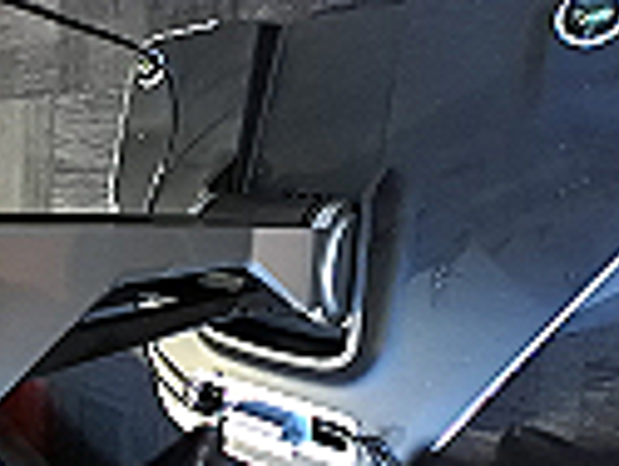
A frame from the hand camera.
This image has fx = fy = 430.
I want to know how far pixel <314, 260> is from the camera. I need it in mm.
roughly 384 mm

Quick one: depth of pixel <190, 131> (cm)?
roughly 60.1 cm

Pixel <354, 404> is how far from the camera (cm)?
roughly 44.7 cm

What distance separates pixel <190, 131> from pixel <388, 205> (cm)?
roughly 30.9 cm

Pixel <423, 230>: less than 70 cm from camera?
yes

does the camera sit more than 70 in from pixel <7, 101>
no

